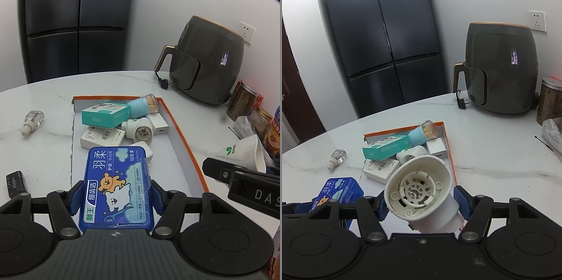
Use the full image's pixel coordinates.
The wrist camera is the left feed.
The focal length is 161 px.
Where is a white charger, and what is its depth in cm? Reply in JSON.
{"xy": [157, 126], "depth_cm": 35.4}
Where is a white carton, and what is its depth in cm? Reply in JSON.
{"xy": [102, 138], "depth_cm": 31.1}
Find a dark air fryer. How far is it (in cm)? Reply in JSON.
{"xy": [208, 60], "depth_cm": 38.9}
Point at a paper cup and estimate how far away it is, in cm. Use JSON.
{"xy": [247, 150], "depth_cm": 10.0}
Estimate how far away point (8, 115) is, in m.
0.374
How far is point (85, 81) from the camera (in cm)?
51.7
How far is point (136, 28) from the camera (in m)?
1.046
